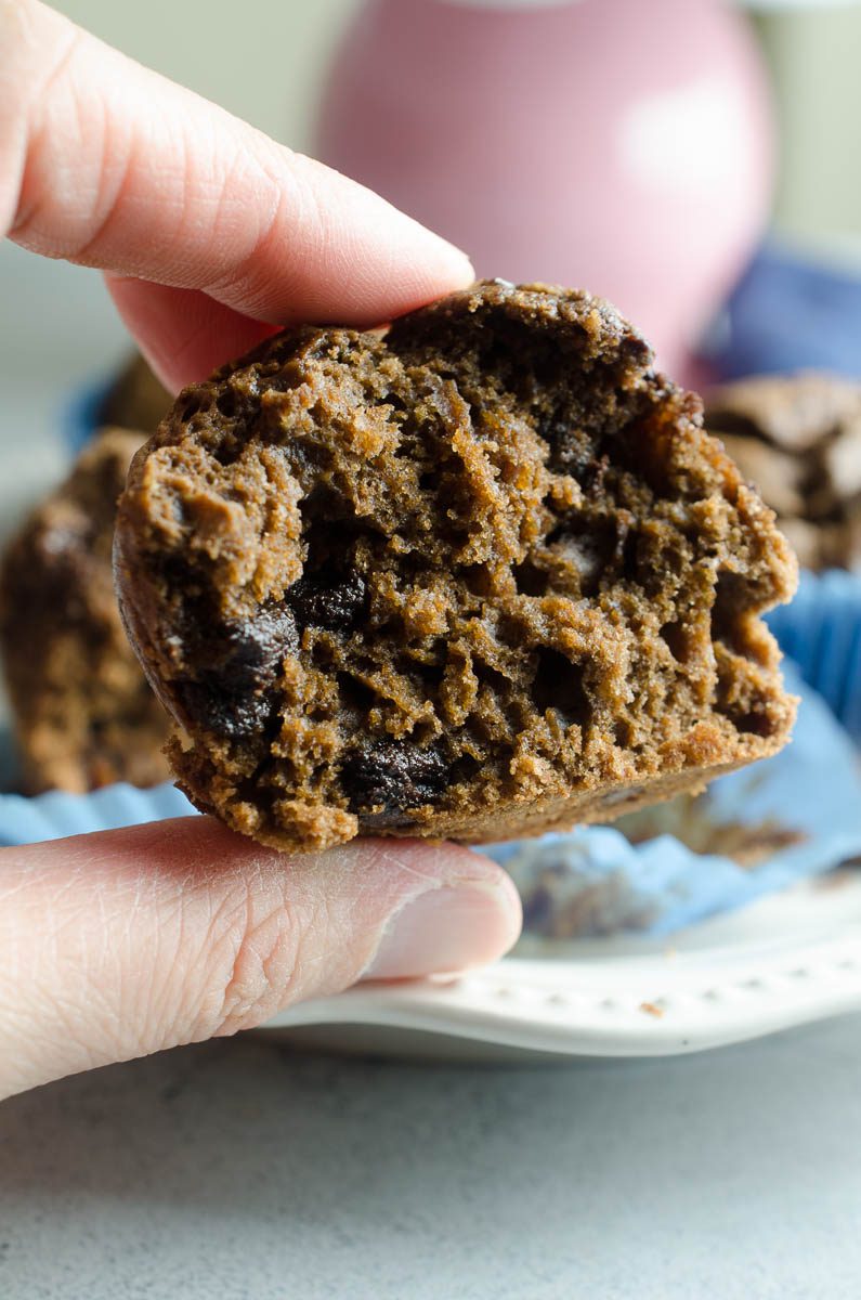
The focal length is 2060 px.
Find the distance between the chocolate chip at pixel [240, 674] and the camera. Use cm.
Approx. 18.0 cm

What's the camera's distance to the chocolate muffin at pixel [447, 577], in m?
Approx. 0.191 m

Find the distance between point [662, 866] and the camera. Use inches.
Approx. 10.0 in

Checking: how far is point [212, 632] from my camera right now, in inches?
Approx. 7.0 in

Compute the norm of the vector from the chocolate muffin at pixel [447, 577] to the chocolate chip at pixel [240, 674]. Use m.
Approx. 0.023 m

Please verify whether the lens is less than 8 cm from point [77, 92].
No

